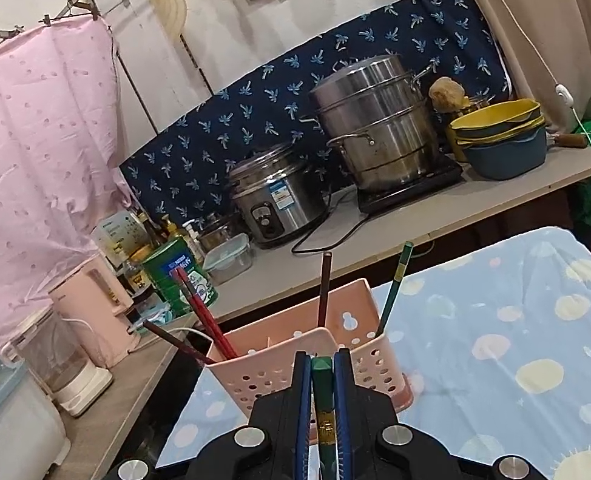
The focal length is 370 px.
From where the picture was taken, the pink basket at [279, 366] is about 36 cm away.
Looking through the camera, the steel steamer pot at [376, 130] is about 86 cm away.
The photo places the red chopstick at [203, 312] at a depth of 42 cm.
